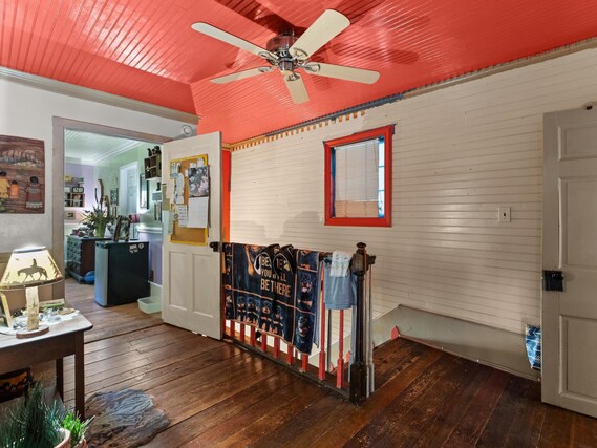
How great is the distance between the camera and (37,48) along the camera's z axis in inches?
102

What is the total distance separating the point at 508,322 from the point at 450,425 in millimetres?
1172

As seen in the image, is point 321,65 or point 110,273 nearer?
point 321,65

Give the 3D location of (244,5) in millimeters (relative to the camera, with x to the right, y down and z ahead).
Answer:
(-345, -1411, 2017)

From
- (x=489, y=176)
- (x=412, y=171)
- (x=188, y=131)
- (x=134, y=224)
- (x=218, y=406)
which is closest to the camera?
(x=218, y=406)

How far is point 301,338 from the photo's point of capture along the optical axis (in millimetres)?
2496

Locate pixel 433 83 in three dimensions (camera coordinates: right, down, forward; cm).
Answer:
(136, -141, 311)

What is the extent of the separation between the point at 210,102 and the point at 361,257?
2823 millimetres

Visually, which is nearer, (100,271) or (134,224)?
(100,271)

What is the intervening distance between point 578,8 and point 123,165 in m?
7.11

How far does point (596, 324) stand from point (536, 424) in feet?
2.54

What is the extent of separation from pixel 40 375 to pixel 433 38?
13.6 feet

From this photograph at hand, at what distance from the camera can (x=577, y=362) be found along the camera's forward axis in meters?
2.13

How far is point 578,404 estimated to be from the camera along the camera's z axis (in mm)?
2106

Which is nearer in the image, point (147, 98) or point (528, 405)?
point (528, 405)

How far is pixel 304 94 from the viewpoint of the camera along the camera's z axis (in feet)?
8.74

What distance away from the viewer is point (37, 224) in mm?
3077

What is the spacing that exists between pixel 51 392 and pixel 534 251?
3.77 metres

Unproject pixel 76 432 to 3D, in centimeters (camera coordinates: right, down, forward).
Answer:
(-96, 90, 135)

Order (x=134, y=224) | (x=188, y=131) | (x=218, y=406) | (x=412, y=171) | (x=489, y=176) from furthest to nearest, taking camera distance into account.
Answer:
(x=134, y=224) → (x=188, y=131) → (x=412, y=171) → (x=489, y=176) → (x=218, y=406)

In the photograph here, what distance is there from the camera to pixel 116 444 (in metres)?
1.77

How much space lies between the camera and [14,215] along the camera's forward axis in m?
2.96

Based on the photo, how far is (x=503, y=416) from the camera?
2064 millimetres
